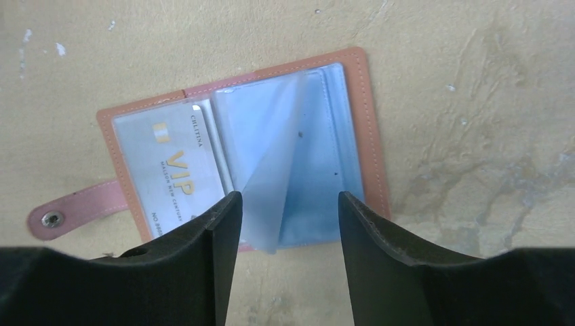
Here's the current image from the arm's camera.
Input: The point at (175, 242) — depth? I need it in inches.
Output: 3.3 inches or so.
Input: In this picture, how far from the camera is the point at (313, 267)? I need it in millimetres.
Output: Somewhere near 187 millimetres.
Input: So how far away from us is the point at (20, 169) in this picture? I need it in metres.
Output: I'd estimate 0.196 metres.
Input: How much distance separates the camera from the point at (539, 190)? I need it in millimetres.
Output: The point at (539, 190) sits about 159 millimetres away.
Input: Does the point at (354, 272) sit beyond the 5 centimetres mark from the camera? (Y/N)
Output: Y
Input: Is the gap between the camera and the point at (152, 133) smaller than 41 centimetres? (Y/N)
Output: Y
